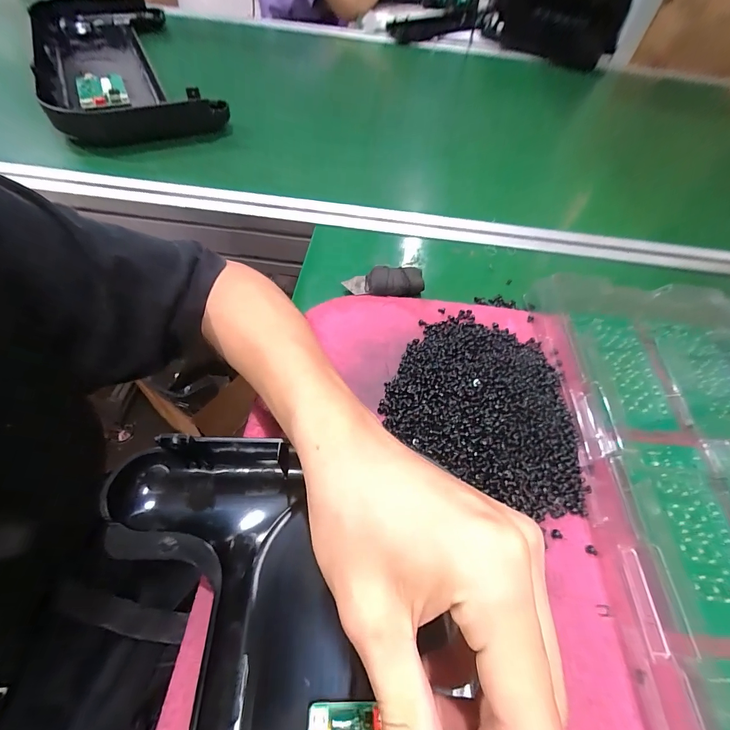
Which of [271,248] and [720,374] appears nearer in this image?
[720,374]

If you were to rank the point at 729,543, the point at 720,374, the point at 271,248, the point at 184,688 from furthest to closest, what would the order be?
the point at 271,248 → the point at 720,374 → the point at 729,543 → the point at 184,688

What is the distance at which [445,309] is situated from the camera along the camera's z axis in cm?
31.0

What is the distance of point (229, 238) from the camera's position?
1.400 ft

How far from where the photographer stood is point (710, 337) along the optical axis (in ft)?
0.97

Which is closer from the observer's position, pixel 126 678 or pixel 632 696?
pixel 632 696

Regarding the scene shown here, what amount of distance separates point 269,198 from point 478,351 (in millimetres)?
302

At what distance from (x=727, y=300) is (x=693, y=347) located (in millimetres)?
58

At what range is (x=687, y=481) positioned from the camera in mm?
231

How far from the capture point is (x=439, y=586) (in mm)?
104

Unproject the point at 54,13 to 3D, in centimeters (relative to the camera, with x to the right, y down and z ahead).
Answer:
(-58.7, -66.5, 67.8)

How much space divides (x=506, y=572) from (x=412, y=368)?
0.585 feet

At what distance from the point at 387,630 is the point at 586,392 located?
0.21 meters

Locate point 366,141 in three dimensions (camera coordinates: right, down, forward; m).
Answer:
(0.005, -0.604, 0.969)

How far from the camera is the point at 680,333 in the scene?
297 millimetres

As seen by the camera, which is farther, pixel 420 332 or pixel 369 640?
pixel 420 332

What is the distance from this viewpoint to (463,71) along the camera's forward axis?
1.956 ft

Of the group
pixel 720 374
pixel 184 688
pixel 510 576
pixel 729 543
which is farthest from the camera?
pixel 720 374

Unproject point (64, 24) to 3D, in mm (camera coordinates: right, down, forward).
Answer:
(-571, -647, 681)

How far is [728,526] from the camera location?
218 millimetres

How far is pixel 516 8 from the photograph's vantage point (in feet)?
1.99

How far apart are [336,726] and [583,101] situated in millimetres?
1005

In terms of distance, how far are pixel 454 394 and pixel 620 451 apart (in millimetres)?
116
